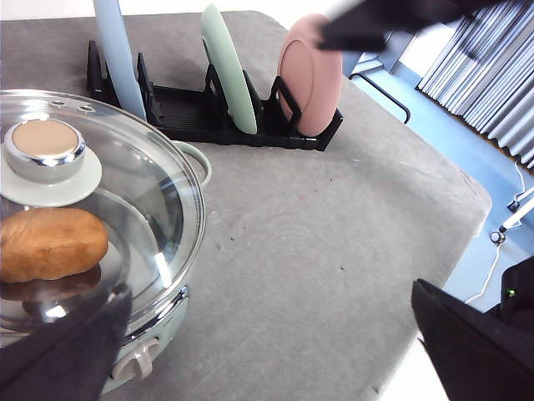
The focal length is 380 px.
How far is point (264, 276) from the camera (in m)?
0.489
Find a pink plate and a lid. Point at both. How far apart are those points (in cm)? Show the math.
Pink plate: pixel (310, 70), depth ~ 60.5 cm
Lid: pixel (77, 152), depth ~ 26.0 cm
Difference across the image ~ 25.7 cm
Depth difference = 60.5 - 26.0 = 34.5 cm
Straight-line distance = sqrt(difference across the image**2 + depth difference**2) = sqrt(25.7**2 + 34.5**2) = 43.0 cm
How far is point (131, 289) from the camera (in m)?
0.387
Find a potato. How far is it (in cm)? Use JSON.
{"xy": [48, 244], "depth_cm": 30.8}
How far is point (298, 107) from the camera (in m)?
0.654
